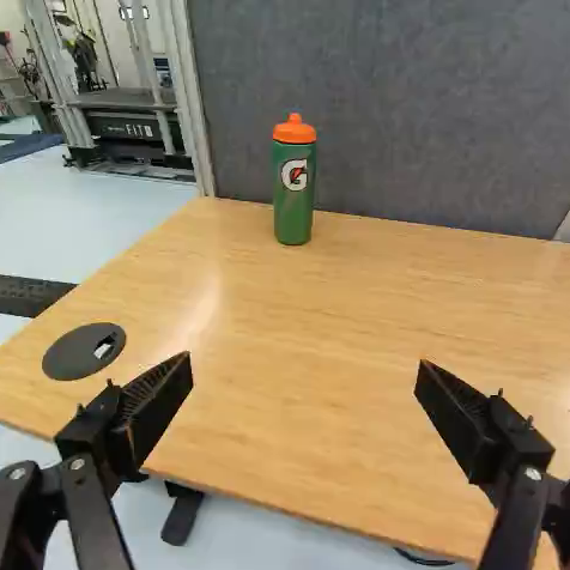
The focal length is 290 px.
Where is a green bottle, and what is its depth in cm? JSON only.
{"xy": [293, 137], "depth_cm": 44.9}
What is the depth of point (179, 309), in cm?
43.1
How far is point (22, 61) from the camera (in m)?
4.89
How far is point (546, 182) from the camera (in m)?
0.58
